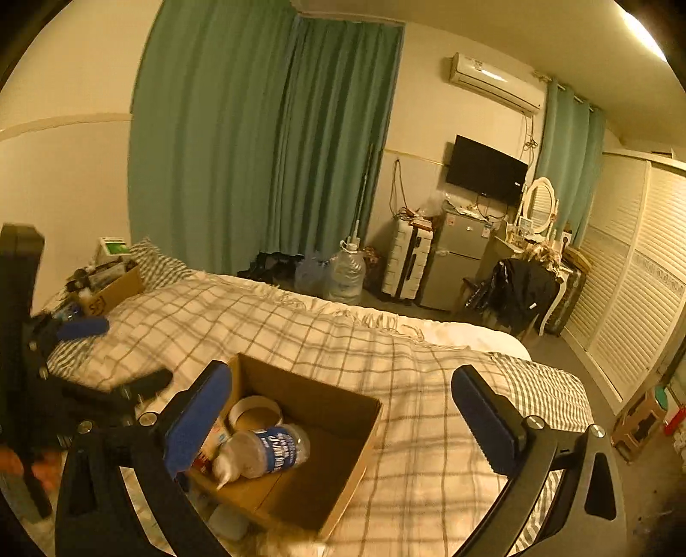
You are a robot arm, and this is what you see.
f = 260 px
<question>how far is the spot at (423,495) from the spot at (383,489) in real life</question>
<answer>Somewhere around 0.05 meters.</answer>
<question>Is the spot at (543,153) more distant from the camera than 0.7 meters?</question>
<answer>Yes</answer>
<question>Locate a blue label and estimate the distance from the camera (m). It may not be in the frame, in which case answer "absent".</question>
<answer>(267,449), 0.26 meters</answer>
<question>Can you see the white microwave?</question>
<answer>No</answer>
